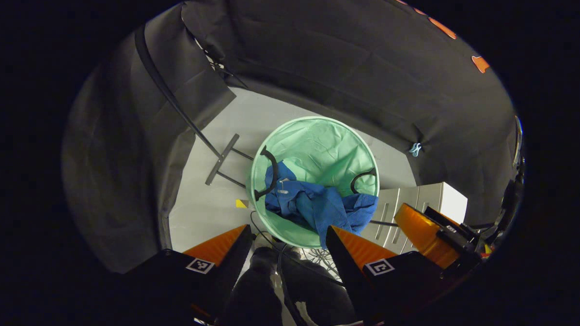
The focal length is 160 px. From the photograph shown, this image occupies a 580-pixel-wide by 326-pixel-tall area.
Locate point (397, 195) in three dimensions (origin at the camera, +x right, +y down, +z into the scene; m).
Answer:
(0.471, 0.162, 0.551)

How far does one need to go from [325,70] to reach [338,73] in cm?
6.6

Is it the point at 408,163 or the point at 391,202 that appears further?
the point at 408,163

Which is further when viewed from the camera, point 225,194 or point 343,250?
point 225,194

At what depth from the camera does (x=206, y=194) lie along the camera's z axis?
28.06 inches

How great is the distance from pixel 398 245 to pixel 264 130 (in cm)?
95.7

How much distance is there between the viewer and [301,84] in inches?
30.77

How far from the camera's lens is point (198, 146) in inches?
31.28

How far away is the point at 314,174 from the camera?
2.455 feet

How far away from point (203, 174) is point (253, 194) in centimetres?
59.2

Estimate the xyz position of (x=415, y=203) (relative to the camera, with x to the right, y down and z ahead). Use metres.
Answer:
(0.474, 0.174, 0.421)

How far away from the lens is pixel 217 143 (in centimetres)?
82.9

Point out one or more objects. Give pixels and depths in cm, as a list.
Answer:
- pale grey floor [205,205]: 69.0 cm

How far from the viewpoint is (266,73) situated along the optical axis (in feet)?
2.490

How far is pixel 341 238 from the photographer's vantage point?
11.4 centimetres

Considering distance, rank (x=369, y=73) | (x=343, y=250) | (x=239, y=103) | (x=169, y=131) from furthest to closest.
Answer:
(x=239, y=103) > (x=169, y=131) > (x=369, y=73) > (x=343, y=250)

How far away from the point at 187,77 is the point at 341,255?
3.084 ft

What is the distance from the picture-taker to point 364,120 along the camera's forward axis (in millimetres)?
914
